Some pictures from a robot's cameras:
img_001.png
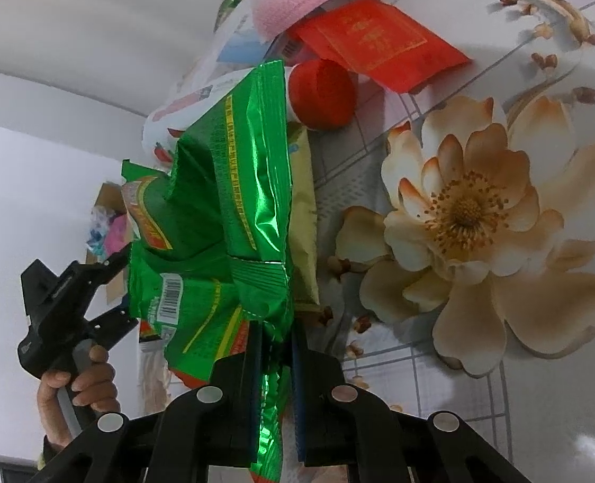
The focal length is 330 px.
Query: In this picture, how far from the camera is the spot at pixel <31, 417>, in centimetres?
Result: ~93.3 centimetres
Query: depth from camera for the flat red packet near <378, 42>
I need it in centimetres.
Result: ~17.1 centimetres
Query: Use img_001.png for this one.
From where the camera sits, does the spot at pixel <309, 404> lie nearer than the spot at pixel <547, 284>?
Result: yep
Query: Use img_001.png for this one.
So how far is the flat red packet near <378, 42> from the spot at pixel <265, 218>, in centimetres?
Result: ~14.8 centimetres
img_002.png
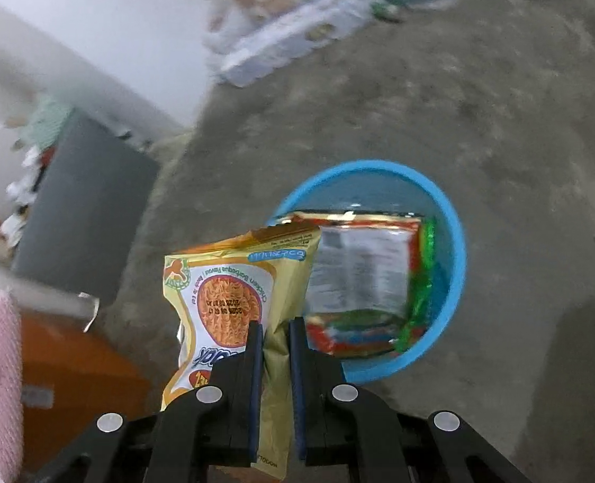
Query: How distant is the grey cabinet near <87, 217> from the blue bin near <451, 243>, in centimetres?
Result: ~99.5 centimetres
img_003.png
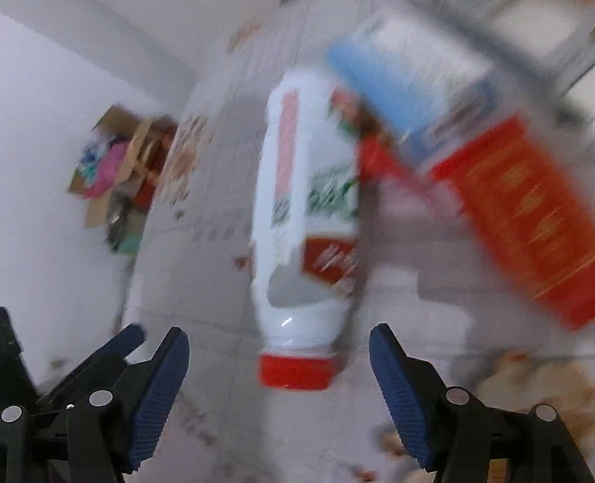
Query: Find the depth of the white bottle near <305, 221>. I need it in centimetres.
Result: ~16.0 centimetres
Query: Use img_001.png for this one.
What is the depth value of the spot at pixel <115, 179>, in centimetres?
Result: ~118.5 centimetres
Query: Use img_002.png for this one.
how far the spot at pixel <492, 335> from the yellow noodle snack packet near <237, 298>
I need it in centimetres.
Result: ~41.9 centimetres
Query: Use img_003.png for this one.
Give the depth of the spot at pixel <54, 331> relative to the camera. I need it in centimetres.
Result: ~111.7 centimetres
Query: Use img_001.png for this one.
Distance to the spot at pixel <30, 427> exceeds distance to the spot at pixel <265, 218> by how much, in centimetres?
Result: ~80.8 centimetres
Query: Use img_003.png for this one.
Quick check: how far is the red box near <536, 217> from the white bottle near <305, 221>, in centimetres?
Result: ~11.1 centimetres
